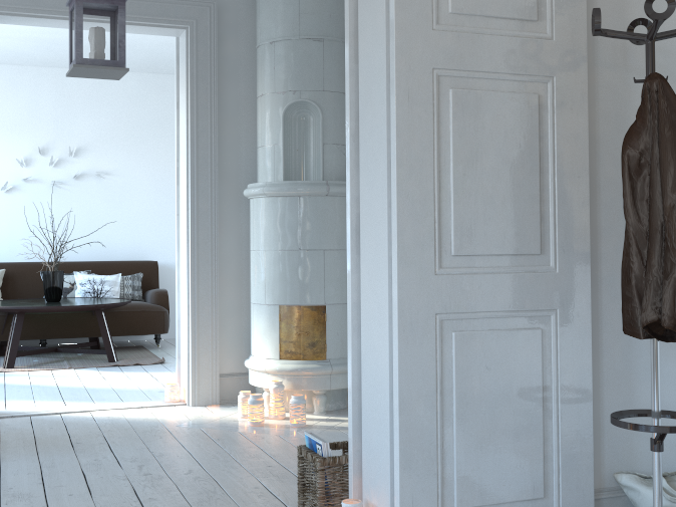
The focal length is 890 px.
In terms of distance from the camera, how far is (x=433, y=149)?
102 inches

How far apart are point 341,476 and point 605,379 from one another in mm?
927

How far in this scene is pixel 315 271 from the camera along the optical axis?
511 centimetres

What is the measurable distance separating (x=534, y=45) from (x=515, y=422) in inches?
45.1

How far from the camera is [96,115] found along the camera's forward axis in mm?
9129

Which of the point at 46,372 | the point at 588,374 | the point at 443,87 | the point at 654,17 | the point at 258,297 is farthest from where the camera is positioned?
the point at 46,372

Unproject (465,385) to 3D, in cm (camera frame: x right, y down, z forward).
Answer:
(38, 39, 264)

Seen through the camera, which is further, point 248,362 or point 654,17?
point 248,362

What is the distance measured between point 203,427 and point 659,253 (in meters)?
3.00

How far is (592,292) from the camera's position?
290 centimetres

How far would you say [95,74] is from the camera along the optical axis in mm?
3762

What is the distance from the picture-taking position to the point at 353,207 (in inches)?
114

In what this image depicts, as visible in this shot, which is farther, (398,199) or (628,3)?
(628,3)

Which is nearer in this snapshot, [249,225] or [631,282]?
[631,282]

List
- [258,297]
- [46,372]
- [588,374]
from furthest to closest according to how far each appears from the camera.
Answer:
[46,372] → [258,297] → [588,374]

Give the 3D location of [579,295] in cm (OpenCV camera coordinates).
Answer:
(75, 13, 278)

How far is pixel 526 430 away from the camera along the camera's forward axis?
271cm

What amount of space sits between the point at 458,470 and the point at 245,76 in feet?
11.7

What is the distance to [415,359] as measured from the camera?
258 centimetres

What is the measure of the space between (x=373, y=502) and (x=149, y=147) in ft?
23.4

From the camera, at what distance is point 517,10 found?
2.70 metres

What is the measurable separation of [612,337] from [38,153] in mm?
7281

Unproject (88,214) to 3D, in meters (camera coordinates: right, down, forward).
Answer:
(-2.56, -0.40, 9.11)
